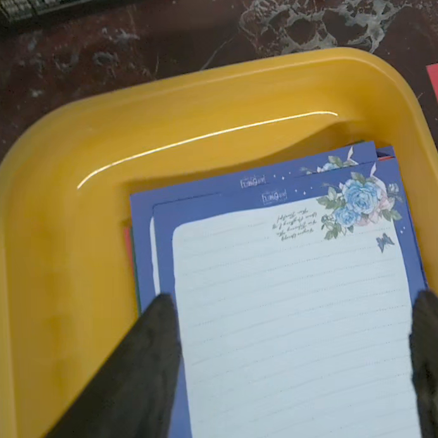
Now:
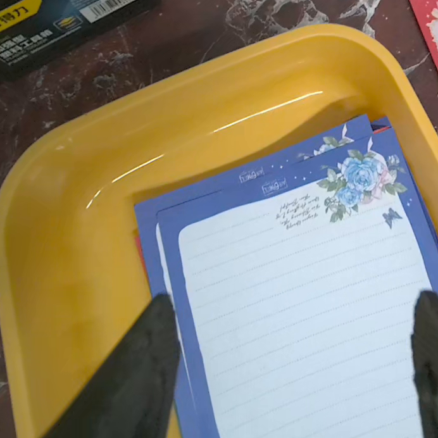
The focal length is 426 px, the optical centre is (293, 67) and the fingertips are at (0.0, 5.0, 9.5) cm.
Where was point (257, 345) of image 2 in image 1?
[242, 354]
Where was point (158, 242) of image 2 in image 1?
[151, 237]
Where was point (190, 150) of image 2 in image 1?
[193, 146]
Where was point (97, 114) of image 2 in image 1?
[121, 96]
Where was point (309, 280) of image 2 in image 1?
[299, 293]
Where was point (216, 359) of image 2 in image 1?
[201, 365]
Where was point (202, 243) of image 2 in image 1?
[196, 244]
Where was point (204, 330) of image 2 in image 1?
[190, 333]
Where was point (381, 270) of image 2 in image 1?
[368, 291]
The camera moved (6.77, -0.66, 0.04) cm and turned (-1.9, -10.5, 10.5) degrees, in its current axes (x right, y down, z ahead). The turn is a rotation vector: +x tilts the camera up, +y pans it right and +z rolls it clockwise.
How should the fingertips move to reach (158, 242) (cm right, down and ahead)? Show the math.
Same point in image 1: (151, 237)
Lens distortion: small
With the camera's turn undone = (151, 237) rotated by (1.9, 10.5, -10.5) degrees = (264, 230)
Parallax in x = 264 - 158 = 106 px
Pixels from centre = 264 - 293 = -29 px
Depth = (focal length * move right - pixels from centre * move ahead) / parallax = (426 * 6.77 - (-29) * 0.04) / 106 = (2884.02 - (-1.16)) / 106 = 2885.18 / 106 = 27.2 cm
Right of the camera: about -8.6 cm
Down from the camera: about 10.5 cm
Offset = (right, down, depth) - fingertips = (-8.6, 10.5, 27.2) - (0.0, 5.0, 9.5) = (-8.6, 5.5, 17.7) cm
Would closing now pinch that exact spot? no
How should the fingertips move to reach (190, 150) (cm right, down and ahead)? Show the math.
Same point in image 1: (193, 146)
Lens distortion: small
With the camera's turn undone = (193, 146) rotated by (1.9, 10.5, -10.5) degrees = (287, 139)
Parallax in x = 287 - 190 = 97 px
Pixels from centre = 287 - 293 = -6 px
Depth = (focal length * move right - pixels from centre * move ahead) / parallax = (426 * 6.77 - (-6) * 0.04) / 97 = (2884.02 - (-0.24)) / 97 = 2884.26 / 97 = 29.7 cm
Right of the camera: about -7.2 cm
Down from the camera: about 5.4 cm
Offset = (right, down, depth) - fingertips = (-7.2, 5.4, 29.7) - (0.0, 5.0, 9.5) = (-7.2, 0.4, 20.2) cm
Would closing now pinch that exact spot? no
